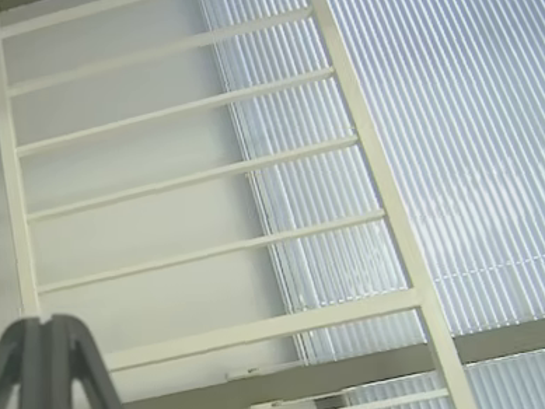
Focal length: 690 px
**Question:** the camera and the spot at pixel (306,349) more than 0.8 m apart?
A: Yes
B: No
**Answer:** A

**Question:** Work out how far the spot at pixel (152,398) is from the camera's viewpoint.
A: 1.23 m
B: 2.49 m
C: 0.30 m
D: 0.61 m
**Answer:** A

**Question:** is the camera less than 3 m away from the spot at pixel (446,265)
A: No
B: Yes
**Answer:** B

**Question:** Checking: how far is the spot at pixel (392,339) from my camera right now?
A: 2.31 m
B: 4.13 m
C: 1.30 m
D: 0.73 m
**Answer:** C

